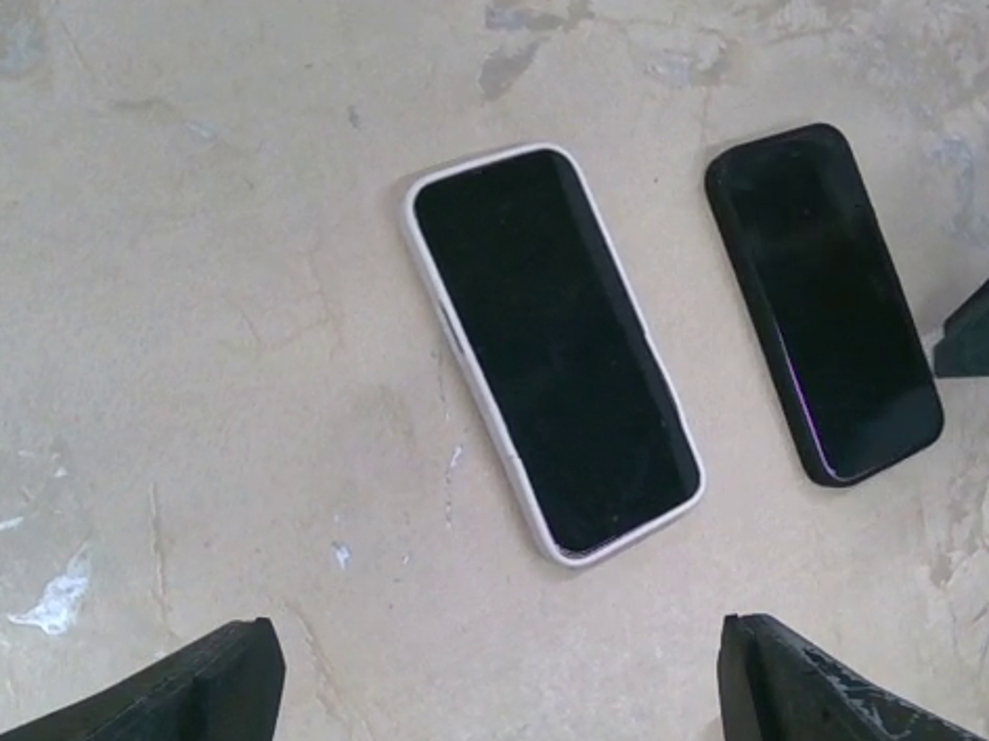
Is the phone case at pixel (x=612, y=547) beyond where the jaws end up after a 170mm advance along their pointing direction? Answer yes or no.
no

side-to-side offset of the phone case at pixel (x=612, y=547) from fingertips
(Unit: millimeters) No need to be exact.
31 to the right

